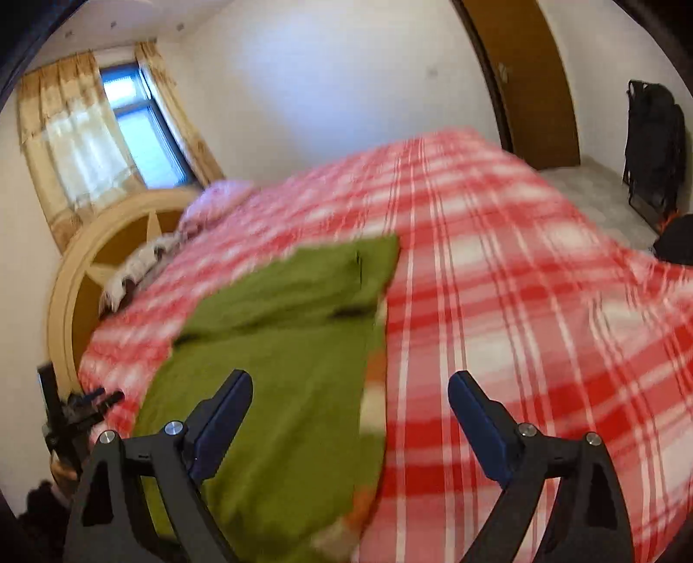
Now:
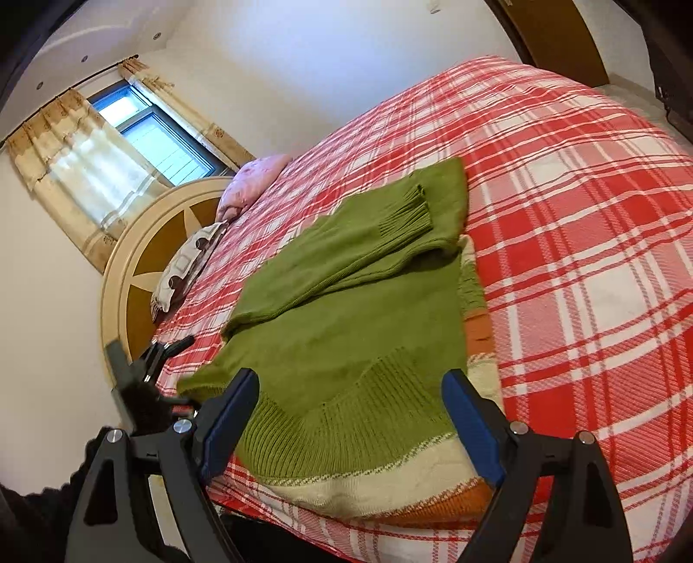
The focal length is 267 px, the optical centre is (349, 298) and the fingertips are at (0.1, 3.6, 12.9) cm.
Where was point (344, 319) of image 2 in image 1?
[277, 350]
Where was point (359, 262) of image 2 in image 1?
[297, 306]
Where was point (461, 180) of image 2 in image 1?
[393, 253]
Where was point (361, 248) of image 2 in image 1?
[302, 295]
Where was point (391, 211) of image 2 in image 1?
[333, 270]
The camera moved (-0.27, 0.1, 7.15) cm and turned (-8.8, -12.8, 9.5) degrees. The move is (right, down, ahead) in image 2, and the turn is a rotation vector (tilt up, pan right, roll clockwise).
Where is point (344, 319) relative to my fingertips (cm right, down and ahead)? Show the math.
Match in image 1: (277, 350)
Lens distortion: small
With the camera's turn undone = (277, 350) rotated by (8.8, 12.8, -9.5) degrees = (345, 313)
Shift in y = 313 - 319 = -6 px, too small to triangulate
Depth by eye ≈ 27.4 cm
Right of the camera = (x - centre x) * depth / focal length = (344 - 349) * 27.4 / 267 = -0.5 cm
Down from the camera = (y - centre y) * depth / focal length = (319 - 298) * 27.4 / 267 = 2.2 cm
Offset = (right, down, depth) - fingertips = (-0.5, 2.2, 27.4) - (0.1, 3.6, 12.9) = (-0.6, -1.4, 14.5) cm
Between the fingers? no
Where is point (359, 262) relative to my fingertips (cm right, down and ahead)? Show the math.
Match in image 1: (297, 306)
Lens distortion: small
With the camera's turn undone = (297, 306) rotated by (8.8, 12.8, -9.5) degrees = (356, 269)
Shift in y = 269 - 262 = 7 px, too small to triangulate
Depth by eye ≈ 30.4 cm
Right of the camera = (x - centre x) * depth / focal length = (359 - 349) * 30.4 / 267 = 1.1 cm
Down from the camera = (y - centre y) * depth / focal length = (262 - 298) * 30.4 / 267 = -4.1 cm
Offset = (right, down, depth) - fingertips = (1.1, -4.1, 30.4) - (0.1, 3.6, 12.9) = (1.0, -7.7, 17.5) cm
Between the fingers? no
